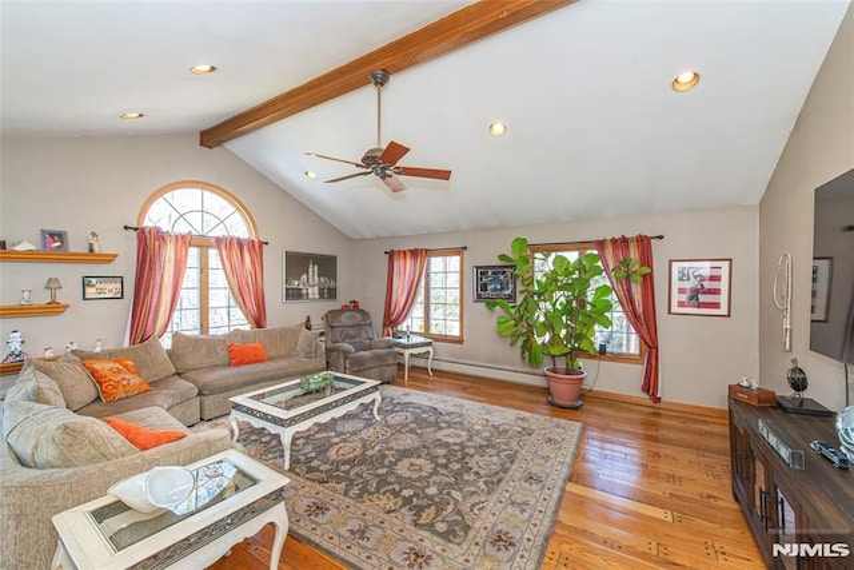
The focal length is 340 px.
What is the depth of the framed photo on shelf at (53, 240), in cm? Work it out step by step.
Opposite edges: (41, 240), (68, 240)
Actual span ≈ 28.0 cm
Span in the image = 68 − 41 = 27 px
Distance from the camera = focal length × actual span / span in the image = 340 × 28.0 / 27 = 352.6 cm
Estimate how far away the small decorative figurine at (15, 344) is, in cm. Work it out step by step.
Opposite edges: (18, 329), (11, 363)
Actual span ≈ 33.5 cm
Span in the image = √((18 − 11)² + (363 − 329)²) = 35 px
Distance from the camera = focal length × actual span / span in the image = 340 × 33.5 / 35 = 325.4 cm
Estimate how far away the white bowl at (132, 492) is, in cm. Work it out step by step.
Opposite edges: (107, 494), (147, 484)
Actual span ≈ 17.4 cm
Span in the image = √((147 − 107)² + (494 − 484)²) = 41 px
Distance from the camera = focal length × actual span / span in the image = 340 × 17.4 / 41 = 144.3 cm
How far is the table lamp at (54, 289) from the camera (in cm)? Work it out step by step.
Opposite edges: (53, 277), (53, 304)
Actual span ≈ 27.5 cm
Span in the image = 304 − 277 = 27 px
Distance from the camera = focal length × actual span / span in the image = 340 × 27.5 / 27 = 346.3 cm
